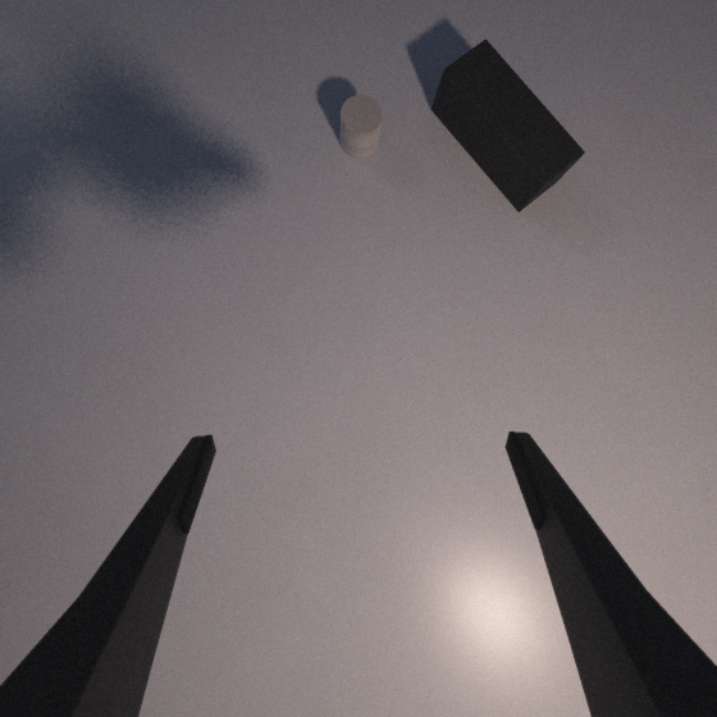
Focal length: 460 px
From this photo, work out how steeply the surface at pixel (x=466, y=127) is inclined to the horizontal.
90°.

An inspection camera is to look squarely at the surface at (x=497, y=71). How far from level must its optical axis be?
90°.

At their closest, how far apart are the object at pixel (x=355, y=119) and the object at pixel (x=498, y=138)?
44 millimeters.

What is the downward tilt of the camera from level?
83°.

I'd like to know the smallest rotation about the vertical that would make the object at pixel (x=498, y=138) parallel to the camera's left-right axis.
51°.

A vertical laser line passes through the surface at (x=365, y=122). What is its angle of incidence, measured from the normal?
0°.

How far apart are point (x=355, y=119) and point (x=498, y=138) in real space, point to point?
93 millimeters.

